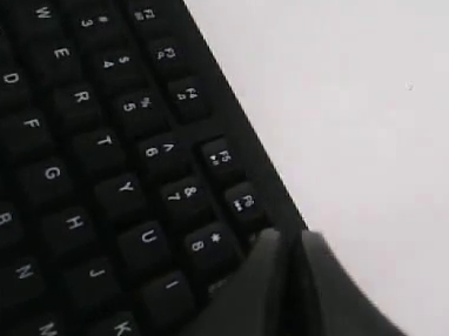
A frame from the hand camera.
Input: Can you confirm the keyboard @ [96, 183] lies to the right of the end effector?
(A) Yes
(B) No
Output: B
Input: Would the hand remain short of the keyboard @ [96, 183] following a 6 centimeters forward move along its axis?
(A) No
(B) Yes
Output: B
